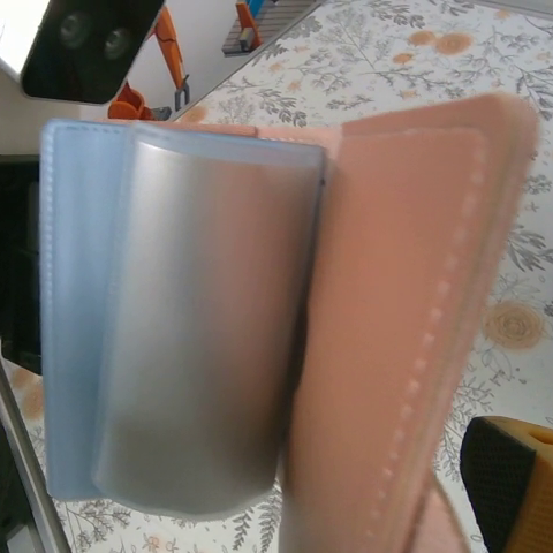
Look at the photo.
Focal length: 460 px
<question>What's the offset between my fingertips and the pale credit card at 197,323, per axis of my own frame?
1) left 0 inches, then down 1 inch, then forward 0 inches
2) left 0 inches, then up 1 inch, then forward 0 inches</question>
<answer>2)</answer>
